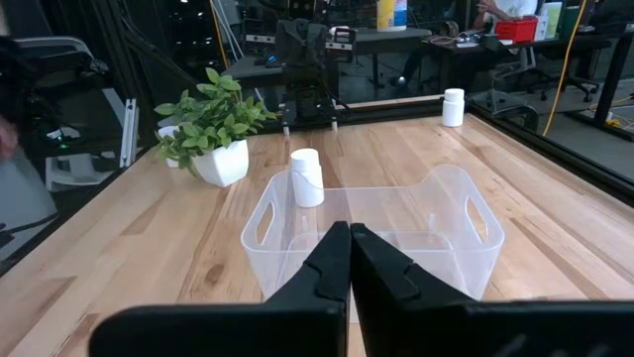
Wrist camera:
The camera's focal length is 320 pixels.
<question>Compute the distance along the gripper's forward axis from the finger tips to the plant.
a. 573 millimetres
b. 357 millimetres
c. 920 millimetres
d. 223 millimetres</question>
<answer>b</answer>
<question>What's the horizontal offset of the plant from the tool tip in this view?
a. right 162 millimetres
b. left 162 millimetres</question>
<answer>b</answer>
